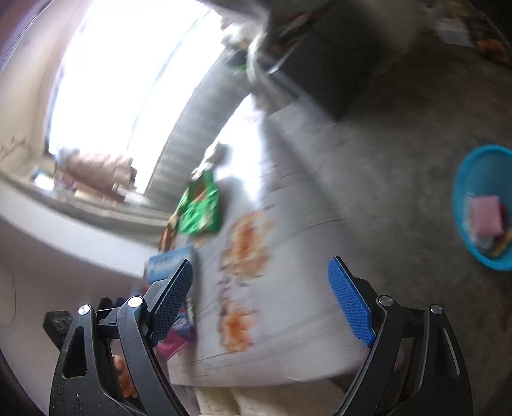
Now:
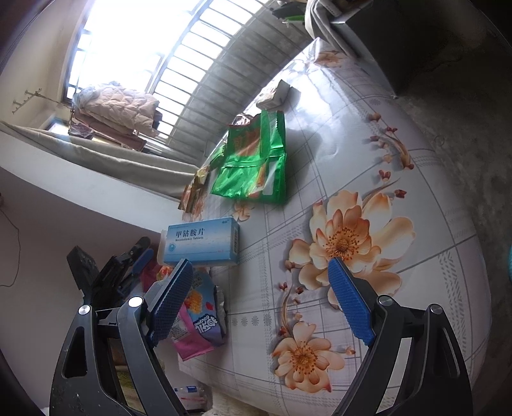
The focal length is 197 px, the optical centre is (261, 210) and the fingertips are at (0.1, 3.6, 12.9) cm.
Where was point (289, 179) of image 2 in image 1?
[222, 213]
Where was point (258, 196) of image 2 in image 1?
[205, 227]
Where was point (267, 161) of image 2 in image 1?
[210, 203]
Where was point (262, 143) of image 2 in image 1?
[208, 191]
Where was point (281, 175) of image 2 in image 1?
[216, 210]
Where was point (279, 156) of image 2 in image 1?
[215, 197]
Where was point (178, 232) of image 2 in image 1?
[156, 261]
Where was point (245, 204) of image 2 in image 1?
[200, 237]
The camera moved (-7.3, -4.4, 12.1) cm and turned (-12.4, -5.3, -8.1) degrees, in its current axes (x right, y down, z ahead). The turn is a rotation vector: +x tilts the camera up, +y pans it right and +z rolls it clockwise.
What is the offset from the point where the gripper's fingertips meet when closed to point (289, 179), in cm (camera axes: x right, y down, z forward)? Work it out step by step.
Match in image 1: (222, 213)
Lens distortion: small
With the camera's turn undone = (222, 213) rotated by (12.4, 5.3, 8.1) degrees = (243, 166)
Disparity in x = 243 - 289 = -46 px
Pixels from centre = 243 - 261 = -18 px
Depth = (focal length · move right - pixels from centre · move ahead) / disparity = (197 · (-7.3) - (-18) · 12.1) / (-46) = (-1438.1 - (-217.8)) / (-46) = -1220.3 / (-46) = 26.5 cm
Right of the camera = (x - centre x) · depth / focal length = (289 - 261) · 26.5 / 197 = 3.8 cm
Down from the camera = (y - centre y) · depth / focal length = (179 - 210) · 26.5 / 197 = -4.2 cm
Offset = (right, down, depth) - fingertips = (3.8, -4.2, 26.5) - (0.1, 3.6, 12.9) = (3.7, -7.8, 13.6) cm
Between the fingers? no
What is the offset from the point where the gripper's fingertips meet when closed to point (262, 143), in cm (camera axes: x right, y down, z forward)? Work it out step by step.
Match in image 1: (208, 191)
Lens distortion: too large to triangulate
Estimated depth ≈ 32.2 cm
Right of the camera ≈ 0.2 cm
Down from the camera ≈ -11.3 cm
Offset = (right, down, depth) - fingertips = (0.2, -11.3, 32.2) - (0.1, 3.6, 12.9) = (0.1, -14.9, 19.3) cm
Between the fingers? no
